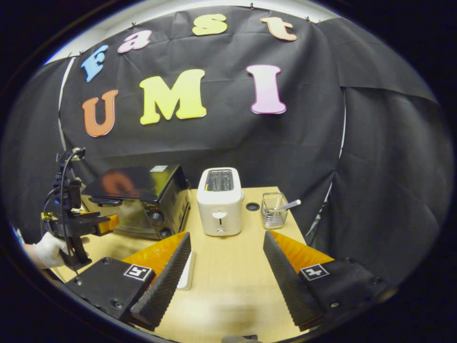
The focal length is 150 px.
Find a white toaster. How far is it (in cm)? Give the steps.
Position in the image: (220, 202)
Edges: (197, 201), (242, 201)
Apparent span = 242 - 197 = 45 px
True span ≈ 11.3 cm
Distance = focal length · true span / apparent span = 150 · 11.3 / 45 = 37.7 cm
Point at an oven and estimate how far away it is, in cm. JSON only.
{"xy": [139, 200], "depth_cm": 31.8}
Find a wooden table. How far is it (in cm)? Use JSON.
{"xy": [230, 276], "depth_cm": 29.1}
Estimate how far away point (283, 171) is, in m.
0.750
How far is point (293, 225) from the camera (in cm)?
42.9
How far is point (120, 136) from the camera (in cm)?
70.1
